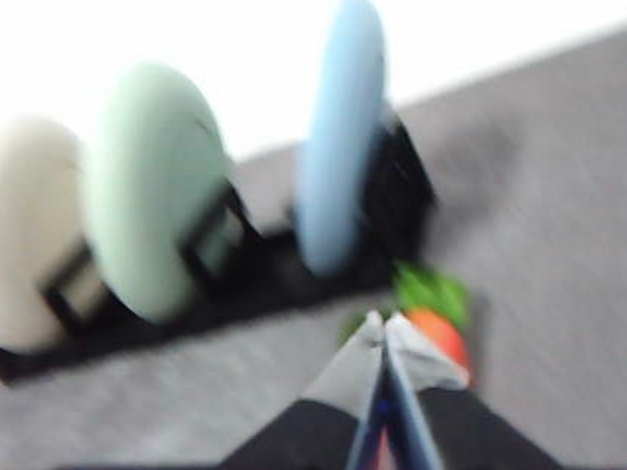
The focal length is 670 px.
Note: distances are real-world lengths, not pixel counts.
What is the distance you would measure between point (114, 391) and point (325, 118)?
28.2 cm

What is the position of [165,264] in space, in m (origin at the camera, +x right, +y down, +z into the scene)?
(-0.103, 0.020, 0.491)

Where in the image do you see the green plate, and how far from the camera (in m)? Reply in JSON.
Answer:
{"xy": [153, 190], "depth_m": 0.460}

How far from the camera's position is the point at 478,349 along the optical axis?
1.256ft

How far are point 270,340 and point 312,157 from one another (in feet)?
0.523

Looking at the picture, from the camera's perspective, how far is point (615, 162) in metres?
0.480

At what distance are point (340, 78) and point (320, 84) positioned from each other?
0.46 inches

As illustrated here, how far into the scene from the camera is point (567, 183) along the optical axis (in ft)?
1.596

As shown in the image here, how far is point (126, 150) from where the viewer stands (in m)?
0.431

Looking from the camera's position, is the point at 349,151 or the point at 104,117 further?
the point at 104,117

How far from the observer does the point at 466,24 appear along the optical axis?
2.417ft

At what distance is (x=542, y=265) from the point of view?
0.419m

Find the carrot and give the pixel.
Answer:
(437, 337)

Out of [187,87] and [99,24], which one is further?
[99,24]

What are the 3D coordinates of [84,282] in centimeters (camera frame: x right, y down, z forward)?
(-19.4, 4.0, 60.7)

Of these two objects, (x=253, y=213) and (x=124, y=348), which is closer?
(x=124, y=348)

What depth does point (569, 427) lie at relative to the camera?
309 millimetres

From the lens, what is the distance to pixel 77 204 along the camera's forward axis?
1.979ft

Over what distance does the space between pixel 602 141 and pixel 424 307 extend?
23.9 cm
